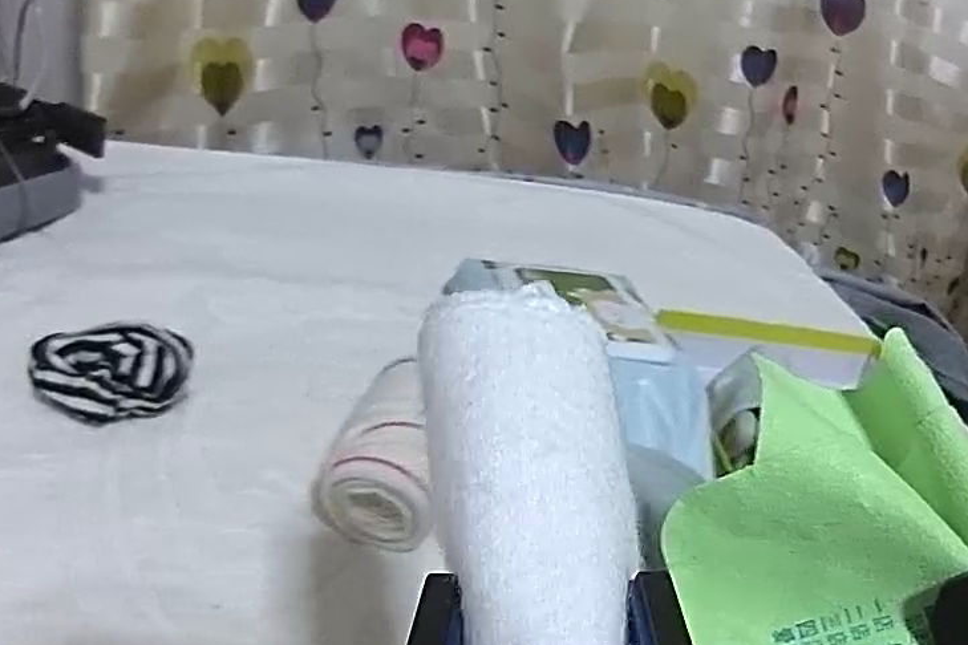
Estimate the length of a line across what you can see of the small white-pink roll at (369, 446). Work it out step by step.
Physical size: about 6.2 cm
Edges: (367, 388), (373, 547)
Apparent size = sqrt((373 - 367)^2 + (547 - 388)^2) = 159 px
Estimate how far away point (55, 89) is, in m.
0.68
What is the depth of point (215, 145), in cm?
70.4
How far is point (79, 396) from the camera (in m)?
0.31
